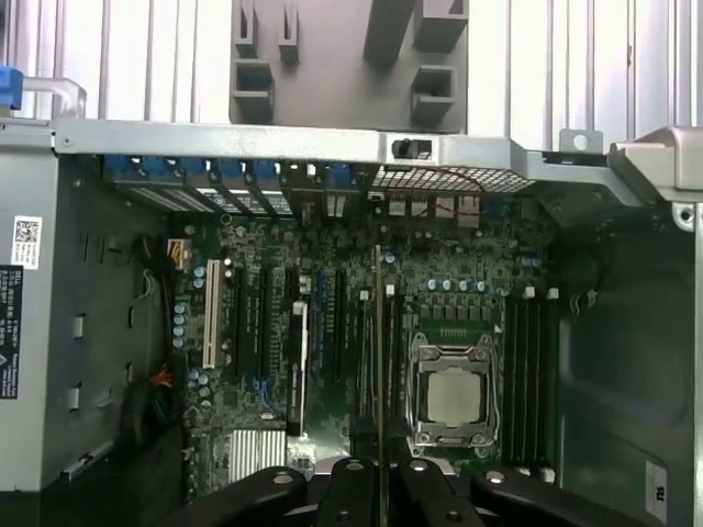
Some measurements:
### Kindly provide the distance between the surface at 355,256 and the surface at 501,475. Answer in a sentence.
distance from the surface at 355,256 to the surface at 501,475 is roughly 26.4 cm

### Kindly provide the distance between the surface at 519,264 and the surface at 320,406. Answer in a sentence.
distance from the surface at 519,264 to the surface at 320,406 is roughly 20.6 cm

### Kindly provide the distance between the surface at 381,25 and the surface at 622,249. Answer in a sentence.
distance from the surface at 381,25 to the surface at 622,249 is roughly 23.9 cm

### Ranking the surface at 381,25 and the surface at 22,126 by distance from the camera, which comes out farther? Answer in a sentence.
Of the surface at 381,25 and the surface at 22,126, the more distant from the viewpoint is the surface at 381,25.

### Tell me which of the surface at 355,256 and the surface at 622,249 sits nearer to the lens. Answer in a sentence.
Of the surface at 355,256 and the surface at 622,249, the one in front from the camera's view is the surface at 622,249.

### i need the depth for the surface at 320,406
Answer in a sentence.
The depth at the surface at 320,406 is 35.8 cm.

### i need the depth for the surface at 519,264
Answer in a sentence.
From where the picture was taken, the surface at 519,264 is about 37.0 cm away.

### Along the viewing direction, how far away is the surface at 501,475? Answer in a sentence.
The distance between the lens and the surface at 501,475 is 11.0 cm.

